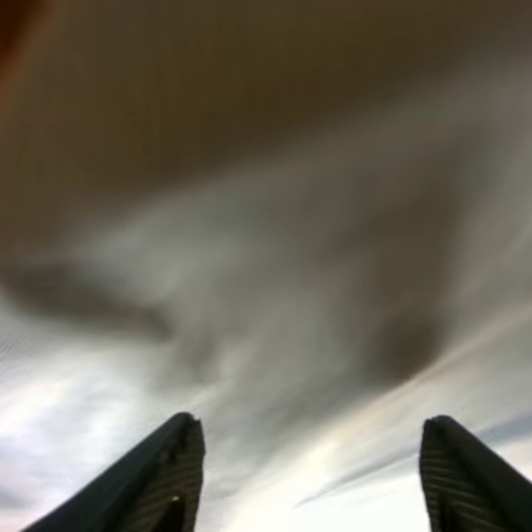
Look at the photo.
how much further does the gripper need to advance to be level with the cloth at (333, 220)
0.5 inches
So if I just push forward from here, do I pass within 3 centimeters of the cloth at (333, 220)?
No
